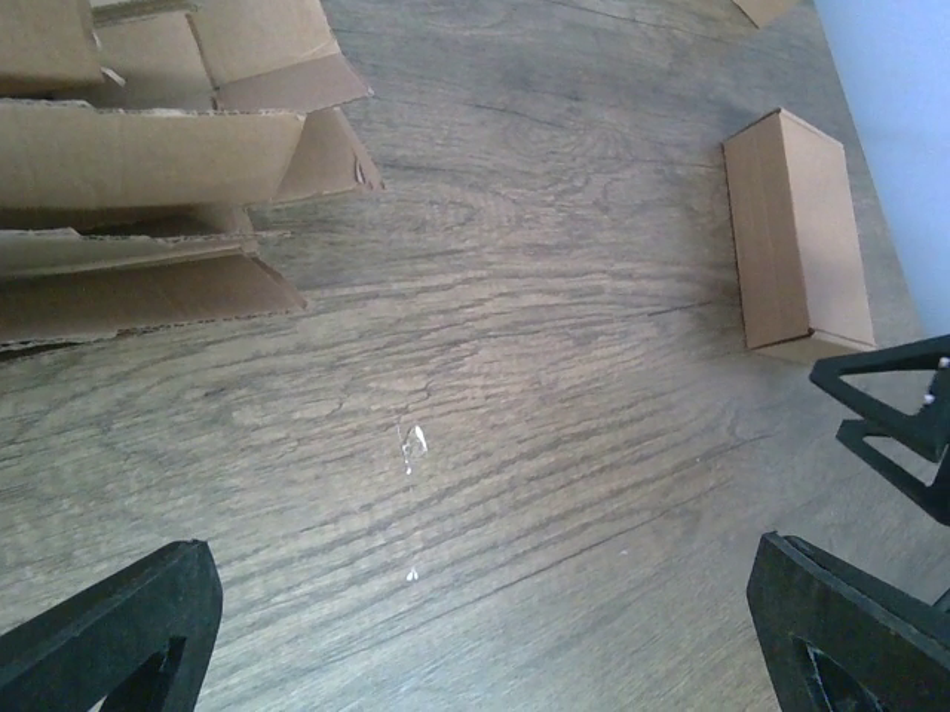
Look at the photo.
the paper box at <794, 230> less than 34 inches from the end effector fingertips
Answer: Yes.
